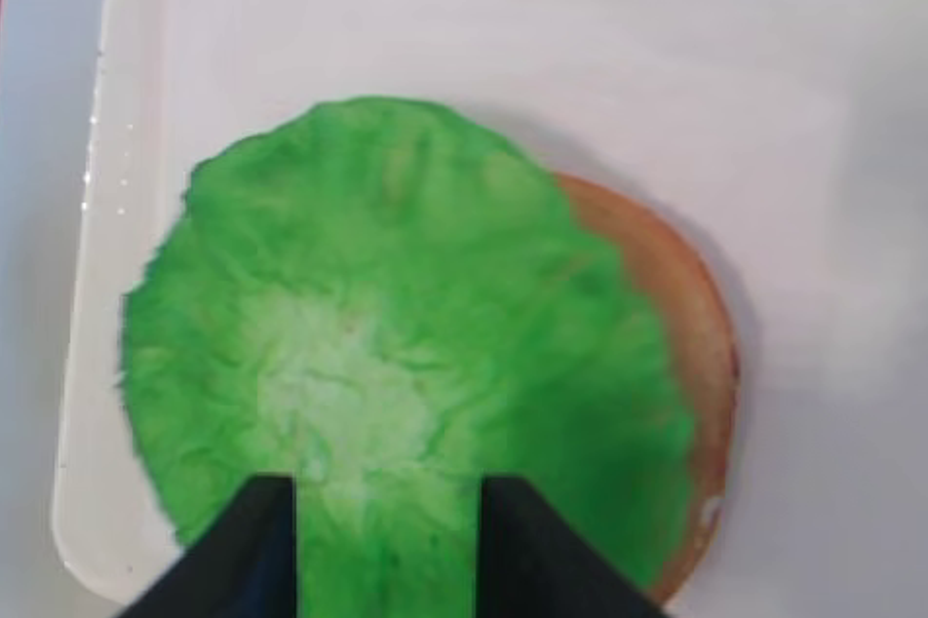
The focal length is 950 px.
<question>Along the gripper's pointing direction, would the lettuce lie beyond a 10 cm advance?</question>
<answer>no</answer>
<question>Along the tool's pointing axis, how far past the tip is the tray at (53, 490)? Tell me briefly.</question>
<answer>Still 12.2 cm.</answer>
<question>Is the tray located on the left relative to the gripper in this image?</question>
<answer>yes</answer>
<question>By how much, and which way, is the lettuce off to the side of the gripper? Tell me briefly.</question>
<answer>It's 0.4 cm right.</answer>
